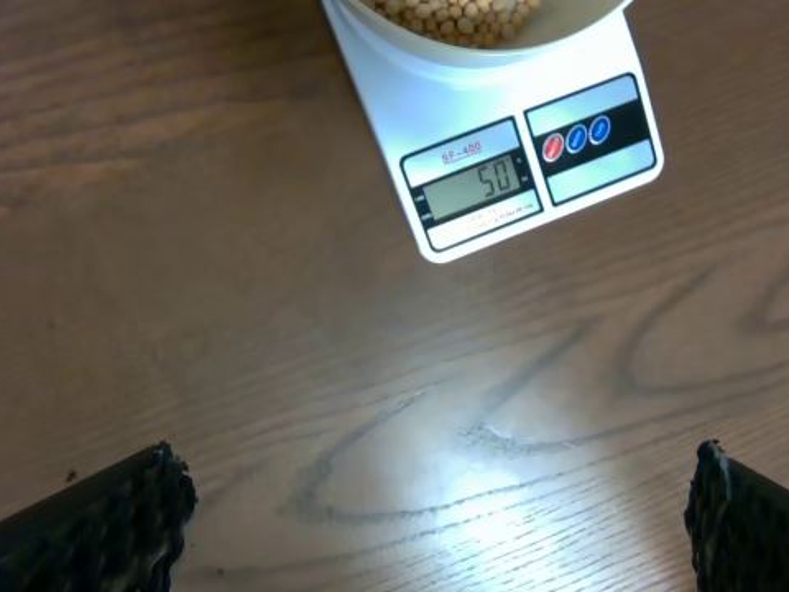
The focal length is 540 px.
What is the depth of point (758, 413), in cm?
34.3
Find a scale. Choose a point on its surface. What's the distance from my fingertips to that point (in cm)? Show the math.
Where the fingertips would meet: pixel (440, 485), depth ≈ 9.5 cm
Scale: pixel (531, 165), depth ≈ 29.4 cm
Ahead = object depth − fingertip depth = 29.4 − 9.5 = 19.9 cm
Right of the fingertips ≈ 4.8 cm
Down from the fingertips ≈ -10.6 cm
Total distance = √(ahead² + right² + down²) = √(19.9² + 4.8² + (-10.6)²) = 23.1 cm
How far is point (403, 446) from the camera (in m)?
0.317
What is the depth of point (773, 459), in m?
0.346
